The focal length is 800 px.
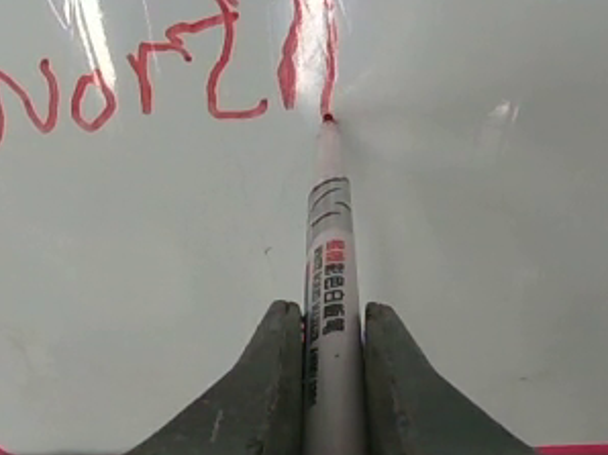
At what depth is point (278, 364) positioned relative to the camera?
111 mm

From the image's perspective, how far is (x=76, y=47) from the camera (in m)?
0.226

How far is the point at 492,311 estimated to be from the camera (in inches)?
9.43

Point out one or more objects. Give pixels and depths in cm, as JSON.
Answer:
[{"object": "marker", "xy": [327, 217], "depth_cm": 17.0}]

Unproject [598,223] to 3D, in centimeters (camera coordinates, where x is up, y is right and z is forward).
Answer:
(0.1, 8.4, 22.2)

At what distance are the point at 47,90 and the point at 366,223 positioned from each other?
9.9 cm

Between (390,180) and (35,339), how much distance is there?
13.5 centimetres

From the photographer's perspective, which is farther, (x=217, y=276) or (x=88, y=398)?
(x=88, y=398)

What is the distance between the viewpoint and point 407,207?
23.0 cm

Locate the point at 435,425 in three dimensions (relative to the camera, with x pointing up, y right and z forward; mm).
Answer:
(-22, 15, 89)

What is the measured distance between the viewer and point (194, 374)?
269 mm

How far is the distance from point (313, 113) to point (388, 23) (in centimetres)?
3.3

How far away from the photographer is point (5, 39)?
229 millimetres

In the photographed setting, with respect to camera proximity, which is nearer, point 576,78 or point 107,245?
point 576,78

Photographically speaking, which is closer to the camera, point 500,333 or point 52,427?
point 500,333

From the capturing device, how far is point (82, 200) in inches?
9.73

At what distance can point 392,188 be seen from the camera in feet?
0.747

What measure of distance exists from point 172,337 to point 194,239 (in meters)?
0.038
